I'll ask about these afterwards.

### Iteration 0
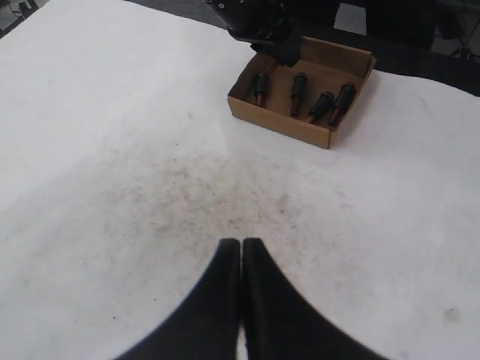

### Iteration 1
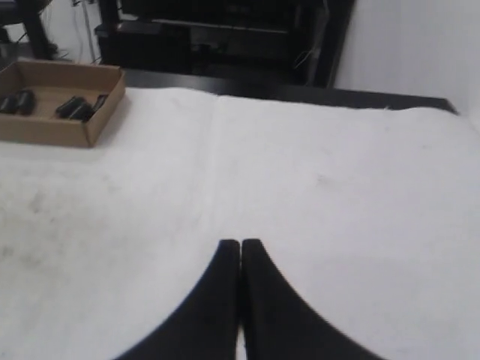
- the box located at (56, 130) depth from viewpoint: 16.9 inches.
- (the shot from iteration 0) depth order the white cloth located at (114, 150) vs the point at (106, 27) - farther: The point at (106, 27).
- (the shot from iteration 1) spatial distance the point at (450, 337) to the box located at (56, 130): 17.3 inches.
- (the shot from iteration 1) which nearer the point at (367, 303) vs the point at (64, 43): The point at (367, 303).
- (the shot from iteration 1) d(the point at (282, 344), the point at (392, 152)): 18.4 inches.
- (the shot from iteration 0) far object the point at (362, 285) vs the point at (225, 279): The point at (362, 285).
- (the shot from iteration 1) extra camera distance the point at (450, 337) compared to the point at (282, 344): 9.1 inches.
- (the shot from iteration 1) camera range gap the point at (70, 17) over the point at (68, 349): 88.1 inches.
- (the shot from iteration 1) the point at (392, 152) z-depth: 19.2 inches.
